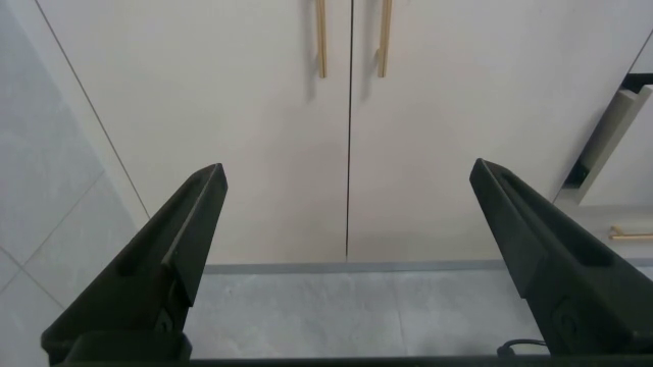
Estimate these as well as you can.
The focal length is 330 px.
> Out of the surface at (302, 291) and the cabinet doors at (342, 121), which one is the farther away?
The surface at (302, 291).
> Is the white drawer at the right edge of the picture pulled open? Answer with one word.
Yes
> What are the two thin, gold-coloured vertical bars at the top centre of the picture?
They are handles on the white cabinet doors.
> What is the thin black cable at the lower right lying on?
The black cable is lying on the grey floor.
